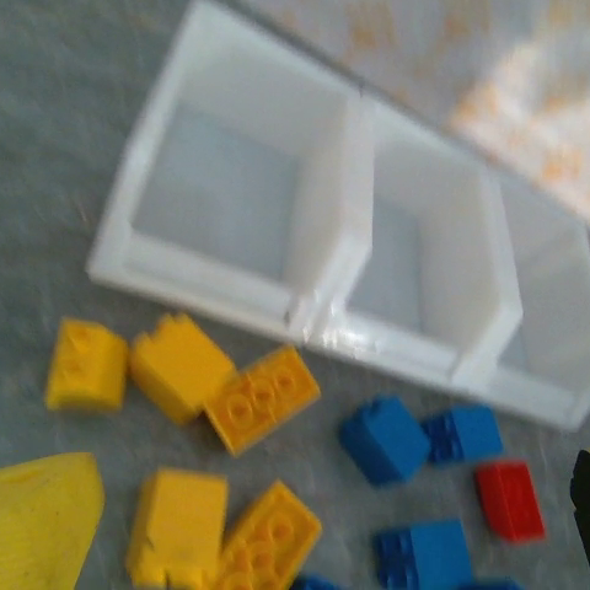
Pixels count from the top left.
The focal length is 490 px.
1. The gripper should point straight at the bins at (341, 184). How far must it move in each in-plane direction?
0.1 inches right and 0.3 inches up
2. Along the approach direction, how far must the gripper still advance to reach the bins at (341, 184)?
~8.5 inches
